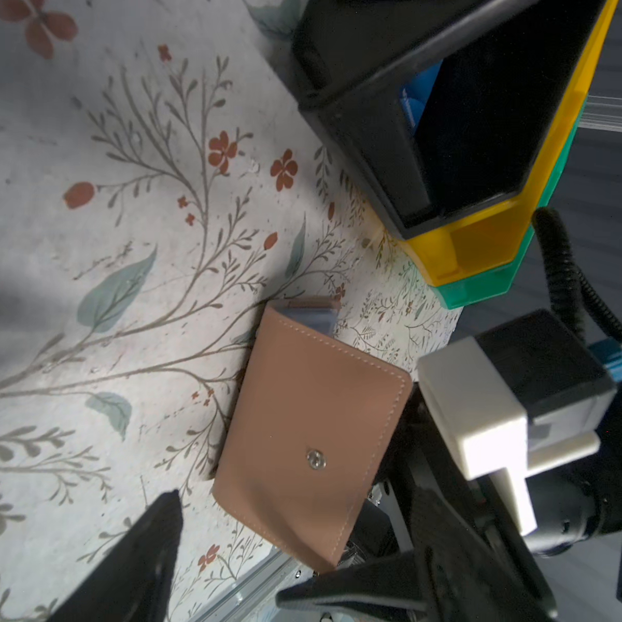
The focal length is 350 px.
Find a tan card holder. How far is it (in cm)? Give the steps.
Position in the image: (321, 400)
Endpoints: (260, 534), (341, 343)
Apparent span = √((341 - 260)² + (534 - 343)²) = 207 px
Real span ≈ 10.3 cm
Distance = focal length × real span / apparent span = 350 × 10.3 / 207 = 17.4 cm
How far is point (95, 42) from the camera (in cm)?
8.5
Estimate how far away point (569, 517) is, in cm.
16.5
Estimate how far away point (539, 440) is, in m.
0.106
